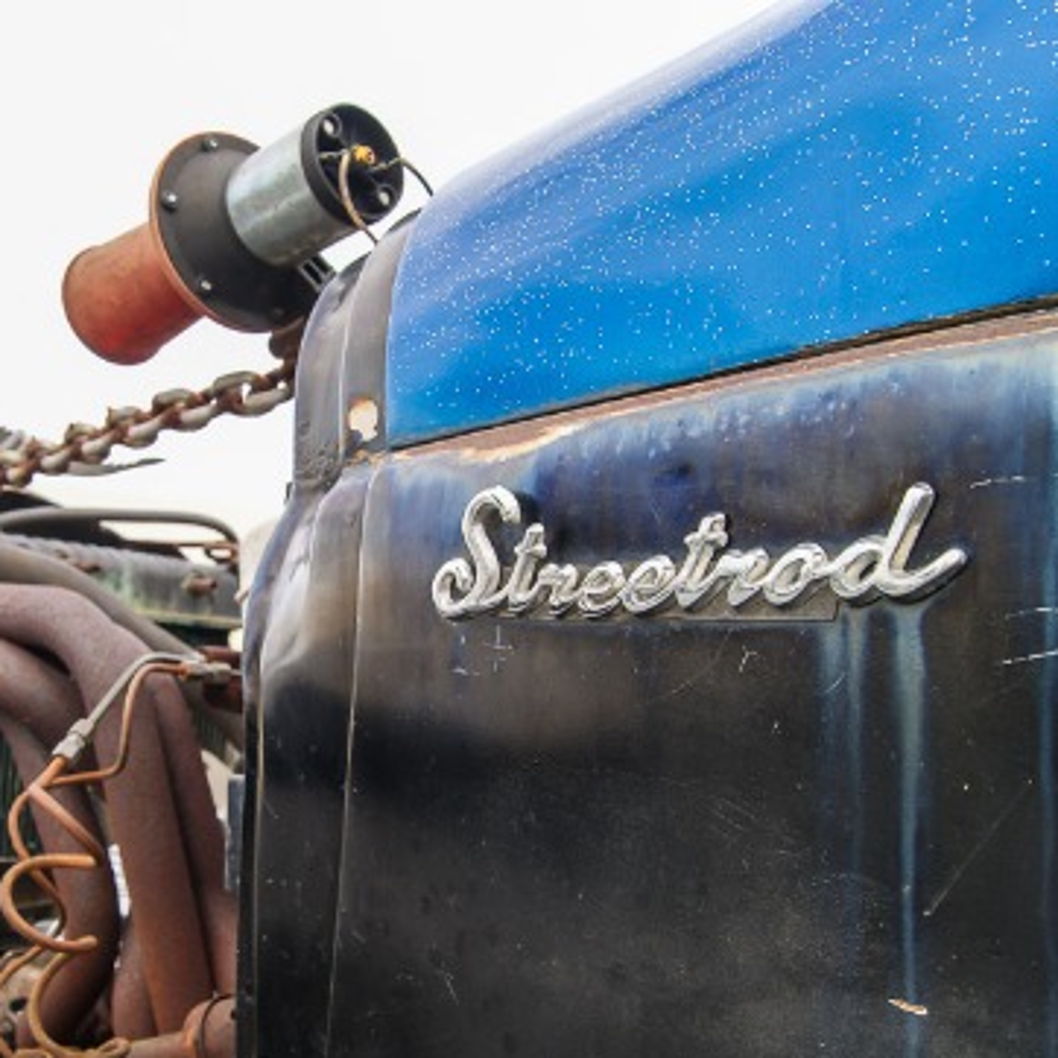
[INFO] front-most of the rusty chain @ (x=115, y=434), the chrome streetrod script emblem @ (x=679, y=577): The chrome streetrod script emblem
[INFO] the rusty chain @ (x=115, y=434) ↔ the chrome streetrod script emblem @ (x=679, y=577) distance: 78 centimetres
